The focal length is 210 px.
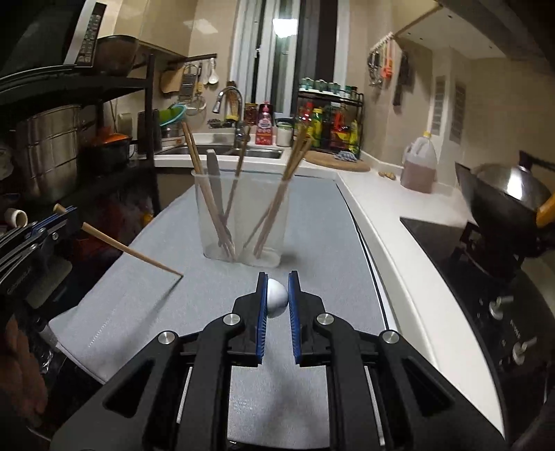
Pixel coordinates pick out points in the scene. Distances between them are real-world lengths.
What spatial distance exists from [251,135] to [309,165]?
62.1 centimetres

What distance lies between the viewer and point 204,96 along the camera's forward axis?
1184mm

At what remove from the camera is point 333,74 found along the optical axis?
113.1cm

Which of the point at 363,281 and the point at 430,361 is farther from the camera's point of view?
the point at 363,281

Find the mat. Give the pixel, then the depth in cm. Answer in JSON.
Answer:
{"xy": [130, 283], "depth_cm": 28.2}

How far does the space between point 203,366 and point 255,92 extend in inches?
61.80

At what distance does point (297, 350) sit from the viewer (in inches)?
2.57

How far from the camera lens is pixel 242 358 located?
2.47 inches

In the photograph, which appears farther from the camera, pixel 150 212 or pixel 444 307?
pixel 150 212

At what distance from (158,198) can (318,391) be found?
1.024 m

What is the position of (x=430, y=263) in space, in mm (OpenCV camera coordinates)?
(276, 64, 308)

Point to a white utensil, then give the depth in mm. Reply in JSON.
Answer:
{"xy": [276, 298], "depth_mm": 116}

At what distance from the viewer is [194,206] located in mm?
553

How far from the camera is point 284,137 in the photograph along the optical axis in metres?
1.233

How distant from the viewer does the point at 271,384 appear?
185 mm

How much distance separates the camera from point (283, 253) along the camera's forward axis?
40.2cm

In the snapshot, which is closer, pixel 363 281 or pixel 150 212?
pixel 363 281

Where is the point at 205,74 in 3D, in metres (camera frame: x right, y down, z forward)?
(-0.483, -1.034, 1.103)

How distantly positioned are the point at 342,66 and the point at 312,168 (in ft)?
3.051
